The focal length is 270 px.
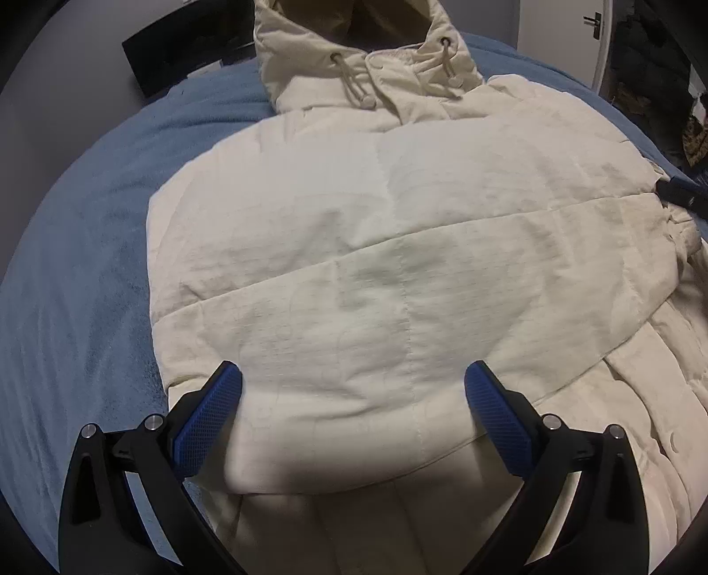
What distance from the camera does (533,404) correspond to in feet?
0.309

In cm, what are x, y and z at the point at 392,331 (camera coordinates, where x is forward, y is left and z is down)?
(10.8, -1.5, 1.7)

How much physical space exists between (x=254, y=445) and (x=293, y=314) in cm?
5.9

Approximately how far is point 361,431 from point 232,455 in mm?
57

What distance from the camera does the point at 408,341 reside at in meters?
0.107

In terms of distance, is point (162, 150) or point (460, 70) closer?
point (460, 70)

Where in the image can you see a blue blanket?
(80, 266)

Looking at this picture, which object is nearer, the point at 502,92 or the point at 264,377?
the point at 264,377

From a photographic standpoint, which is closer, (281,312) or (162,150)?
(281,312)

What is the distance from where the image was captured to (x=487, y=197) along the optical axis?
0.398 ft

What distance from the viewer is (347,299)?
0.113 meters

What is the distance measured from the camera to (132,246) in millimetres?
187

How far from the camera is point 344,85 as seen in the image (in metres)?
0.209

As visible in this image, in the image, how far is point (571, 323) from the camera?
0.101 meters

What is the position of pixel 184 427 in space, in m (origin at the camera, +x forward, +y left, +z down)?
(0.064, 0.053, 0.043)

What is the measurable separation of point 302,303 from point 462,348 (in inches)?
2.76

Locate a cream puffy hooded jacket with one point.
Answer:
(381,248)

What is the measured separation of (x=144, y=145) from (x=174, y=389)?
440 millimetres

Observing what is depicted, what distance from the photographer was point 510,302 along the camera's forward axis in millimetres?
108
